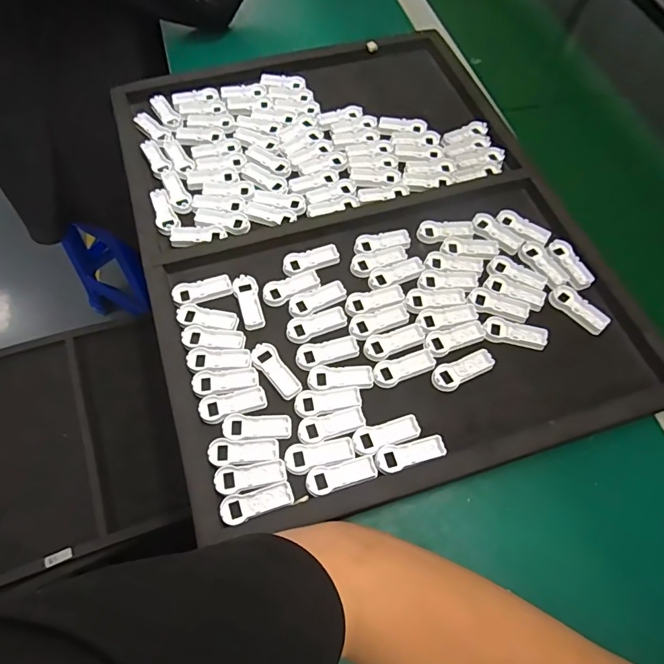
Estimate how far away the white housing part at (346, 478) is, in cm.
34.6
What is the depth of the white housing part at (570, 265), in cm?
44.1
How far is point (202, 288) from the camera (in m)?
0.421
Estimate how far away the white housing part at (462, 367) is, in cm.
39.0
